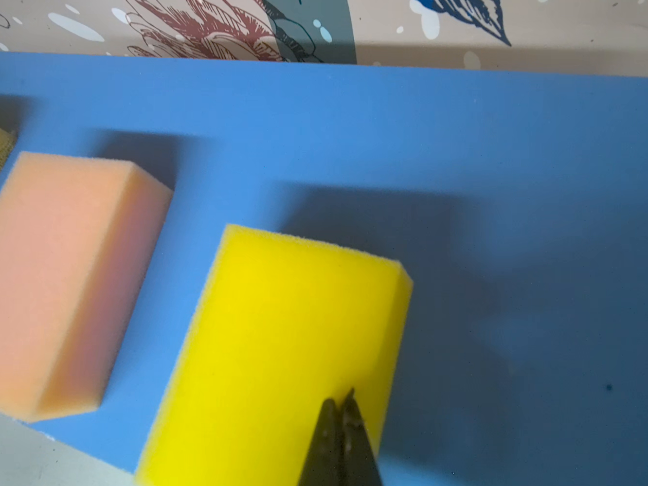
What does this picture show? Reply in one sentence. A yellow sponge and a peach-coloured sponge lie on a blue surface, with dark gripper tips at the bottom edge and a patterned backdrop at the top.
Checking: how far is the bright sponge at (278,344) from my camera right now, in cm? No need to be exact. 11 centimeters
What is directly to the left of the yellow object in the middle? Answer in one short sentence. A peach-coloured foam block is to its left.
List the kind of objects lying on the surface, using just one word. Sponges
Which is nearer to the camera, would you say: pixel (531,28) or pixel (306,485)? Pixel (306,485)
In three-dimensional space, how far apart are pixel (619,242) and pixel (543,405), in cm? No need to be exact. 7 centimeters
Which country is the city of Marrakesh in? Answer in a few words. It is in Morocco
